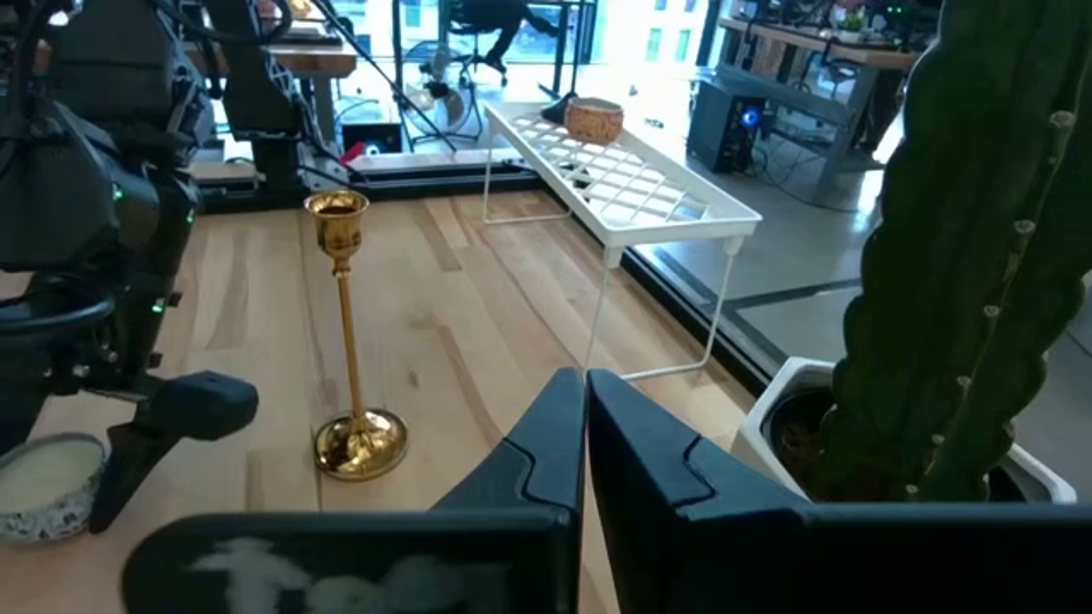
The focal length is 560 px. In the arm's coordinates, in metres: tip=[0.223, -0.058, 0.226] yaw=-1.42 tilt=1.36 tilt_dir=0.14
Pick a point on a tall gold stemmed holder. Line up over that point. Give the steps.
Tall gold stemmed holder: pixel (362, 440)
Going straight down, the gripper lands: below the picture
Offset right in the picture ≈ -0.127 m
Offset up in the picture ≈ 0.192 m
Picture right, in the arm's axes = (cos(yaw), sin(yaw)) = (cos(-1.42), sin(-1.42)) = (0.150, -0.989)
Picture up, in the arm's axes = (-sin(yaw), cos(yaw)) = (0.989, 0.150)
Move = offset right × picture right + offset up × picture up = -0.127 × (0.150, -0.989) + 0.192 × (0.989, 0.150) = (0.171, 0.154) m
Goal = tip + move = (0.223, -0.058) + (0.171, 0.154) = (0.394, 0.096) m
Distance to move = √(0.171² + 0.154²) = 0.230 m
Lined up already (within 0.02 m)? 0.230 ≥ 0.02, so no
